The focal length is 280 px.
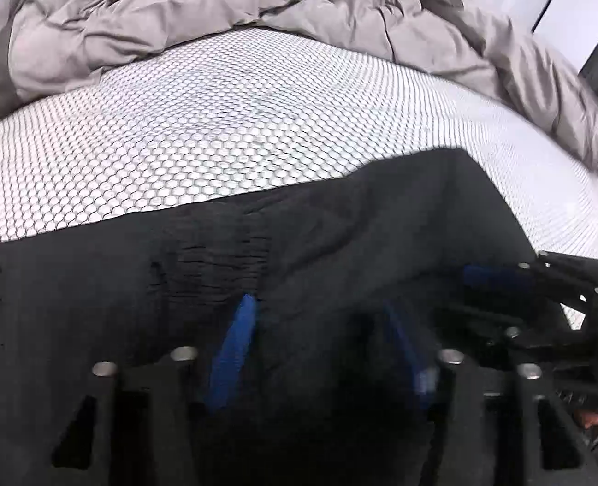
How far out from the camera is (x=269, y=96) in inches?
10.88

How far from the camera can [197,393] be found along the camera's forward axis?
2.77 inches

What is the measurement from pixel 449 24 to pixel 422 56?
0.444 feet

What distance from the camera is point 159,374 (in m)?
0.07

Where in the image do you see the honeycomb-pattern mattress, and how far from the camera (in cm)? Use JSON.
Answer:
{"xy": [232, 122], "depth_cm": 23.9}

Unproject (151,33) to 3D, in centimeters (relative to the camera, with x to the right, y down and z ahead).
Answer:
(-20.7, -27.9, 26.8)

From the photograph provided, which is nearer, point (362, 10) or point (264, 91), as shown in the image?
point (264, 91)

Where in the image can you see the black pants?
(324, 223)

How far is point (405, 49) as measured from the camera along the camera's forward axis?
414 mm

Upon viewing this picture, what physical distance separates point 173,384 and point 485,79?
651 mm

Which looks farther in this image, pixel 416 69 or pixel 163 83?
pixel 416 69

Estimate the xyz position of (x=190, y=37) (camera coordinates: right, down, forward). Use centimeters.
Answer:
(-16.7, -29.9, 31.5)

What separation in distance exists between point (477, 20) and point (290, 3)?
40.9 centimetres

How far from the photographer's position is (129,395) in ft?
0.22

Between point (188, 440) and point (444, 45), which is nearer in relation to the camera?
point (188, 440)

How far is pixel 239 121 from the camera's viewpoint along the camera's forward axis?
243 millimetres

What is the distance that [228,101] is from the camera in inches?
10.13

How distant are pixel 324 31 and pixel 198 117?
0.34 metres

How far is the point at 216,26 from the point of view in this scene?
0.33 m
